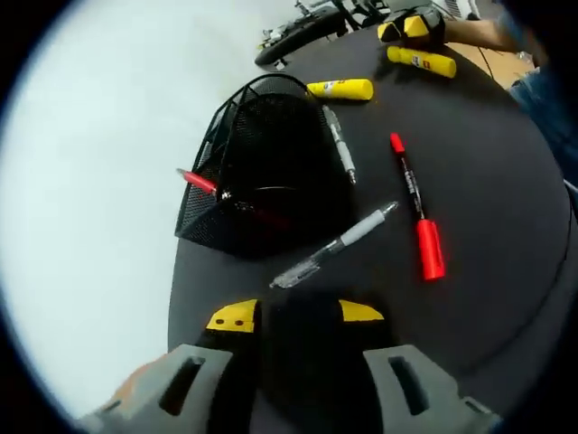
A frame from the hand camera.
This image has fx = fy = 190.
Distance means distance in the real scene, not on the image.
The distance from the spot at 398,205 to the spot at 411,176 is 27 mm.
The camera's distance to the spot at 411,176 comes out to 134 mm.
The photo places the spot at 398,205 at a depth of 142 mm.
